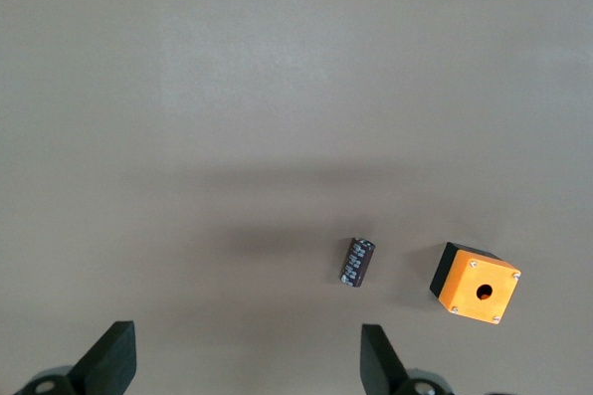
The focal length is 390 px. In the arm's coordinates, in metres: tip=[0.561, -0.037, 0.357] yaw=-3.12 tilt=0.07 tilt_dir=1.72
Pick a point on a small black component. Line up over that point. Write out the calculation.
Small black component: at (356, 262)
Spot straight below the gripper: (263, 188)
Error right in the image ~ 0.124 m
Error up in the image ~ -0.100 m
Image right, in the arm's axes = (cos(yaw), sin(yaw)) = (cos(-3.12), sin(-3.12)) = (-1.000, -0.022)
Image up, in the arm's axes = (-sin(yaw), cos(yaw)) = (0.022, -1.000)
Move = error right * image right + error up * image up = 0.124 * (-1.000, -0.022) + (-0.100) * (0.022, -1.000) = (-0.126, 0.097) m
Target = tip + move = (0.561, -0.037) + (-0.126, 0.097) = (0.435, 0.060) m
Distance to move = sqrt((-0.126)**2 + 0.097**2) = 0.159 m
Lined up before the move (within 0.02 m)? 0.159 >= 0.02, so no
